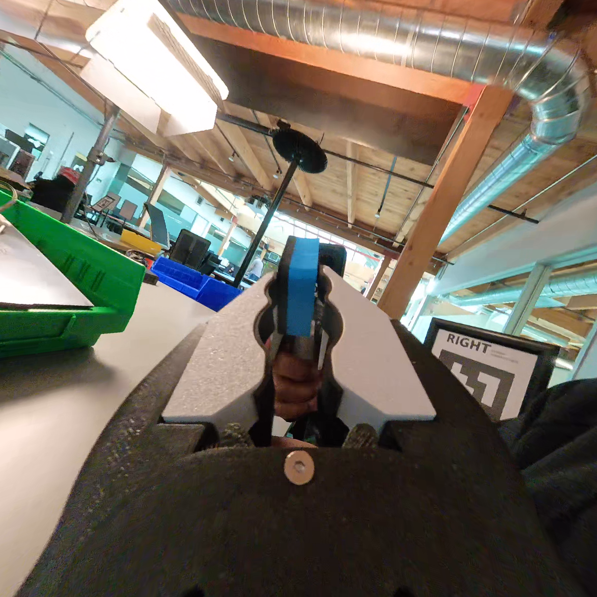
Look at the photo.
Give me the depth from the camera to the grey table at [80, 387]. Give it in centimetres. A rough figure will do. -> Close to 21 centimetres.
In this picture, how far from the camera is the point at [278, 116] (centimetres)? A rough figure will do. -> The point at [278, 116] sits about 233 centimetres away.
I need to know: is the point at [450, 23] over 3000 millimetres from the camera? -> no
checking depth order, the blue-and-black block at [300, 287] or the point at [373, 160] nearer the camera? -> It looks like the blue-and-black block at [300, 287] is nearer.
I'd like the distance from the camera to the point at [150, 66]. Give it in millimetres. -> Maybe 550 millimetres.
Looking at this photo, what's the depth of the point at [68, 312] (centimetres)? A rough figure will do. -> 21 centimetres, roughly.
